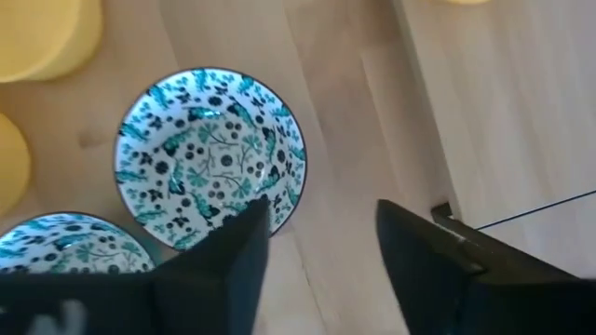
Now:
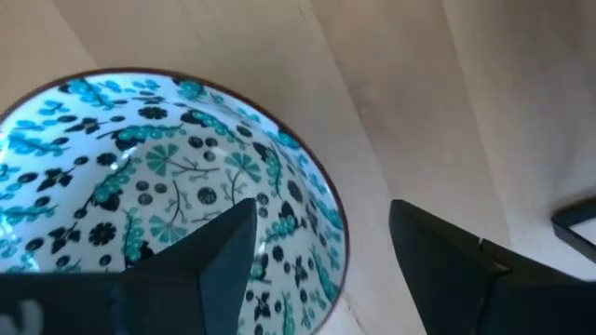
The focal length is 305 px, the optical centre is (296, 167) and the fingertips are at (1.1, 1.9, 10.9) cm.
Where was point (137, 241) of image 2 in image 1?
[177, 180]
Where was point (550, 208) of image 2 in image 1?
[430, 203]
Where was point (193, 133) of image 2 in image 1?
[229, 119]
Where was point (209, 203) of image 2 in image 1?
[226, 165]
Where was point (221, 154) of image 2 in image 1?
[241, 135]
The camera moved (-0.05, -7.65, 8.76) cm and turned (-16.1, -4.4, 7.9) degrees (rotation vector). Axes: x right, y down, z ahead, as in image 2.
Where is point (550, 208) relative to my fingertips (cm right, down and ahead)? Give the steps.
In image 1: (430, 203)
Lens distortion: small
Without the rotation = (430, 203) rotated by (16.1, 4.4, -7.9) degrees = (459, 95)
Shift in y = 95 - 208 = -113 px
Pixels from centre = 95 - 167 = -72 px
Depth = (focal length × move down - pixels from centre × move ahead) / shift = (305 × (-7.65) - (-72) × 8.76) / (-113) = (-2333.25 - (-630.72)) / (-113) = -1702.53 / (-113) = 15.1 cm
Right of the camera ≈ 12.8 cm
Down from the camera ≈ 2.1 cm
Offset = (right, down, depth) - fingertips = (12.8, 2.1, 15.1) - (1.1, 1.9, 10.9) = (11.7, 0.2, 4.2) cm
Between the fingers? no
